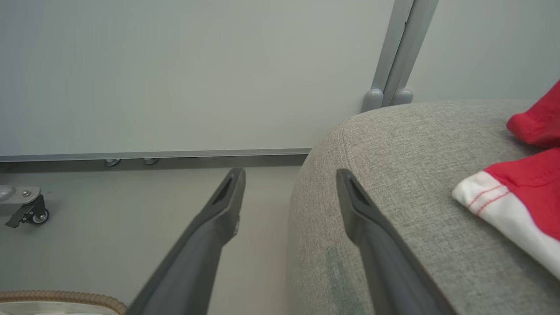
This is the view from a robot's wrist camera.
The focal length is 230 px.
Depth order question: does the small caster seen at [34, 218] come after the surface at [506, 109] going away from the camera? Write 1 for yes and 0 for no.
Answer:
1
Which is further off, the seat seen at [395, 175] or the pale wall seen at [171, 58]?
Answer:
the pale wall
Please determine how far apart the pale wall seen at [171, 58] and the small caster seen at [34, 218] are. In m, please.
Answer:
0.458 metres
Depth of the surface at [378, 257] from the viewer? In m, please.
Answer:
0.067 metres
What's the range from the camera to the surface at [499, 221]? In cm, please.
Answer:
10.3 centimetres
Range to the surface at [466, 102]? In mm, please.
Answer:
212 millimetres
